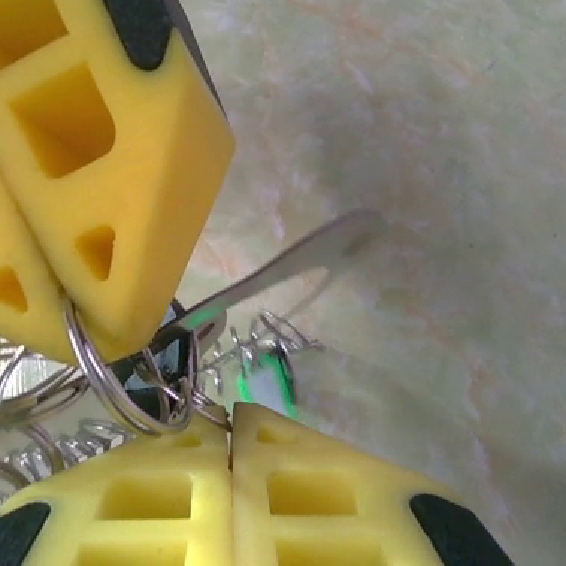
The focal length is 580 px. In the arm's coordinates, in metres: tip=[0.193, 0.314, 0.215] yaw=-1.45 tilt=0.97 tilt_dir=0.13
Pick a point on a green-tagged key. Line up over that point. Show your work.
Green-tagged key: at (303, 248)
Where the gripper would land: (243, 513)
Gap right in the picture ~ 0.039 m
Gap up in the picture ~ 0.133 m
Picture right, in the arm's axes = (cos(yaw), sin(yaw)) = (cos(-1.45), sin(-1.45)) = (0.121, -0.993)
Picture up, in the arm's axes = (-sin(yaw), cos(yaw)) = (0.993, 0.121)
Move = gap right * picture right + gap up * picture up = 0.039 * (0.121, -0.993) + 0.133 * (0.993, 0.121) = (0.137, -0.023) m
Target = tip + move = (0.193, 0.314) + (0.137, -0.023) = (0.330, 0.291) m
Distance to move = sqrt(0.137**2 + (-0.023)**2) = 0.139 m
Already lined up (within 0.02 m)? 0.139 >= 0.02, so no
